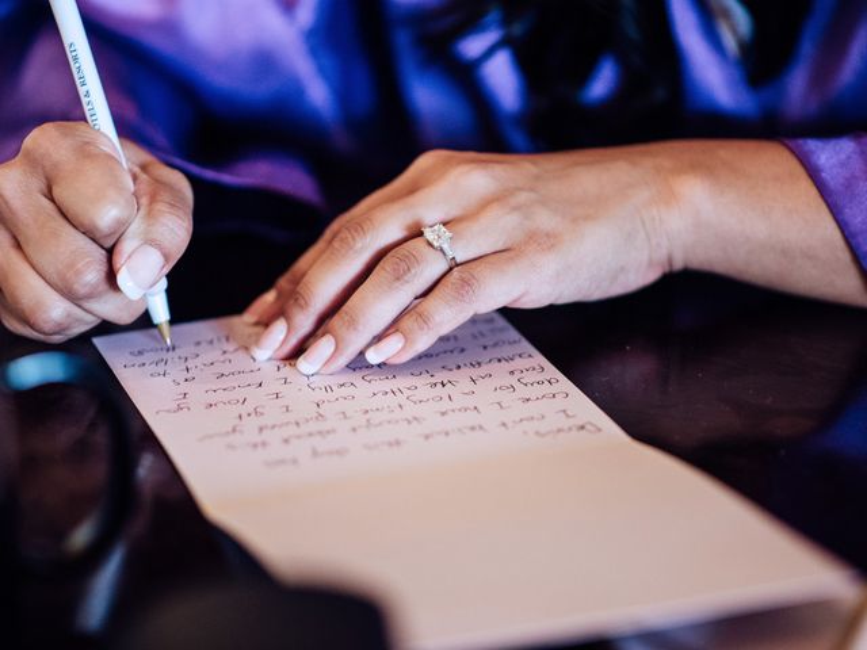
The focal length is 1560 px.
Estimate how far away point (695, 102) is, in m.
0.709
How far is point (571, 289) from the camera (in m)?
0.594
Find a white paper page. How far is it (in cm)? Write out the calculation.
Location: (342, 408)
Edge pixels: (138, 408), (598, 408)
Size in the image = 598 - 138 = 460 px
Physical size ≈ 15.5 cm
Distance = focal length * physical size / size in the image = 1560 * 15.5 / 460 = 52.6 cm
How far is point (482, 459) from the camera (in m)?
0.490
